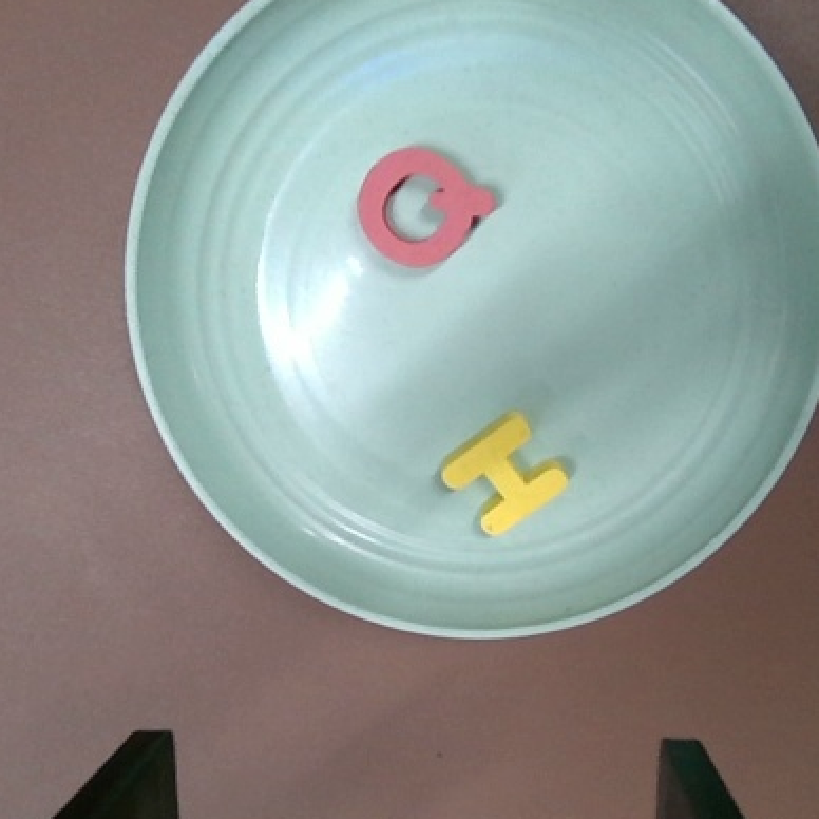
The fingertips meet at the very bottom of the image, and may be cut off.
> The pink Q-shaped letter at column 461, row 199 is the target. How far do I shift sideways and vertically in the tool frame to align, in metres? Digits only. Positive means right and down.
(0.007, -0.133)
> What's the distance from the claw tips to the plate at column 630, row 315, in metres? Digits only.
0.151
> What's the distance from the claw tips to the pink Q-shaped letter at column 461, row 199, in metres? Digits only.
0.156
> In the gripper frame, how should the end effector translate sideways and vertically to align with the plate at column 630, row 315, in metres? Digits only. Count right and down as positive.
(0.059, -0.102)
